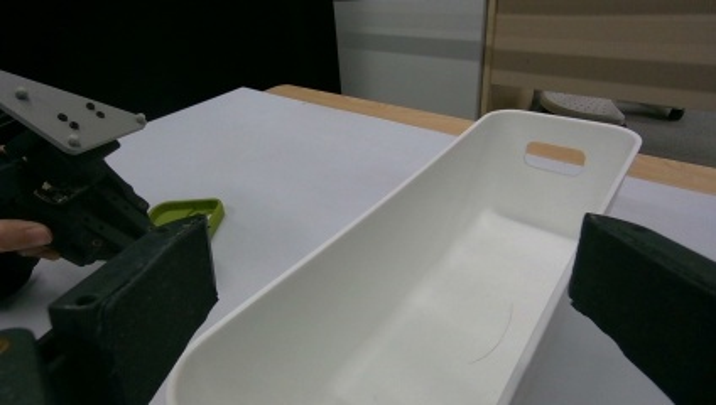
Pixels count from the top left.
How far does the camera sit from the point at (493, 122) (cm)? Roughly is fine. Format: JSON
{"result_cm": 27}
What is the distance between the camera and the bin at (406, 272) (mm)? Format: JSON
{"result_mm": 243}
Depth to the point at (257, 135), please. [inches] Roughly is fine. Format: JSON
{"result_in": 21}
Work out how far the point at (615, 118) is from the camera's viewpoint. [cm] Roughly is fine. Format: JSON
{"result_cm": 158}
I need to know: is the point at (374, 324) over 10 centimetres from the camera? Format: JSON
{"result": true}
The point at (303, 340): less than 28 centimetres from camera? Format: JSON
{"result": true}
